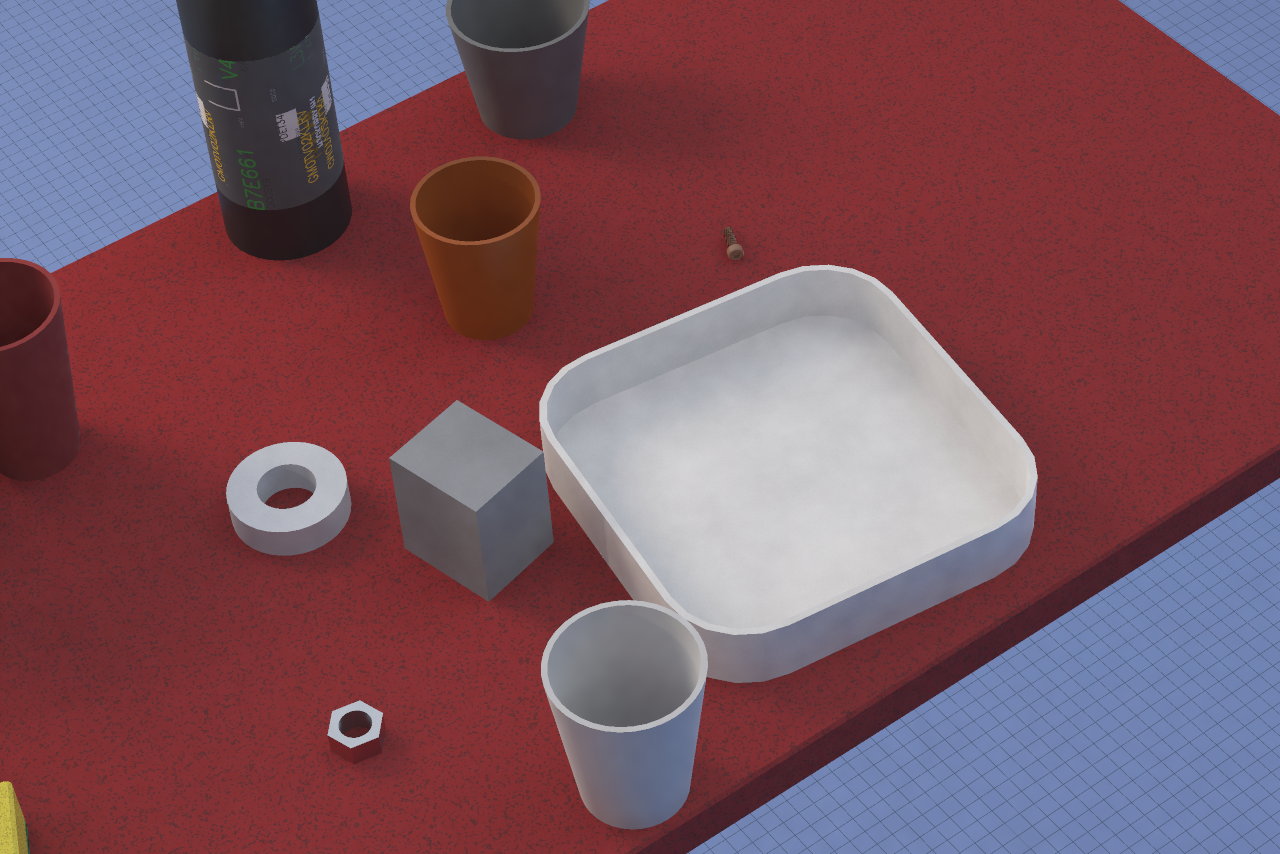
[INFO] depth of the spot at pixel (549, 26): 172 cm.
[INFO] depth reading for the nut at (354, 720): 141 cm.
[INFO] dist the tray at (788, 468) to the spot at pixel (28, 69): 195 cm.
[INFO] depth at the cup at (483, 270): 154 cm.
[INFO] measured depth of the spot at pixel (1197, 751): 251 cm.
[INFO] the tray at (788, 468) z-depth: 151 cm.
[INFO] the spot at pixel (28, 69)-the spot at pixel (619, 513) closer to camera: The spot at pixel (619, 513).
